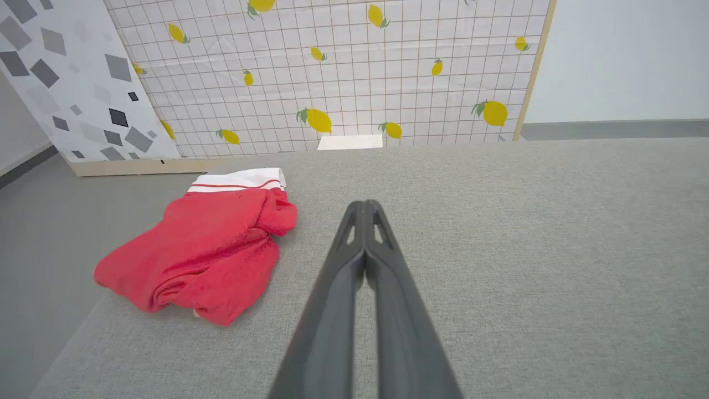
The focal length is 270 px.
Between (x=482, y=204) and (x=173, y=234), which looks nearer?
(x=173, y=234)

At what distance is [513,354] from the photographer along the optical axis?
0.18m

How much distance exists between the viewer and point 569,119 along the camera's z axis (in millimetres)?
1046

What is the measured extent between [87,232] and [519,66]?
148.7 centimetres

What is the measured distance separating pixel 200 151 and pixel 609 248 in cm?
114.7

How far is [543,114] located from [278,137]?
1.02m

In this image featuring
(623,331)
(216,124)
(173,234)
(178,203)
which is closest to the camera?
(623,331)

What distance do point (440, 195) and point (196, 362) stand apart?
280 mm

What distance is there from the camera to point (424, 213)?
29.5 centimetres

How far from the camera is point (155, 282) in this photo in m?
0.21

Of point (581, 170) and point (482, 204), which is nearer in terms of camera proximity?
point (482, 204)

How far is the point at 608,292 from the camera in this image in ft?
0.68

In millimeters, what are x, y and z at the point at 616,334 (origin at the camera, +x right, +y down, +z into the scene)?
(189, 105, 182)

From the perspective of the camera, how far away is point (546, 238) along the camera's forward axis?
0.25 metres

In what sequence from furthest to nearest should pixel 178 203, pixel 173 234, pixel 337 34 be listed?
pixel 337 34
pixel 178 203
pixel 173 234

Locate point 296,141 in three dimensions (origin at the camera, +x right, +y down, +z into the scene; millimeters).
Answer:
(-204, -174, 974)

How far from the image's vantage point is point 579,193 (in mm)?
301

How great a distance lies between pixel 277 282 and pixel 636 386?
0.27 meters

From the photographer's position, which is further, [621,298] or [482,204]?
[482,204]

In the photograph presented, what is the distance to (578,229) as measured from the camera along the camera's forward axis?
0.848 ft

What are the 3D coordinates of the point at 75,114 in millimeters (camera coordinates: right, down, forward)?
(-1023, -274, 945)

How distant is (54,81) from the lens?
86.7 cm

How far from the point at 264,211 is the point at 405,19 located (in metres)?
0.71
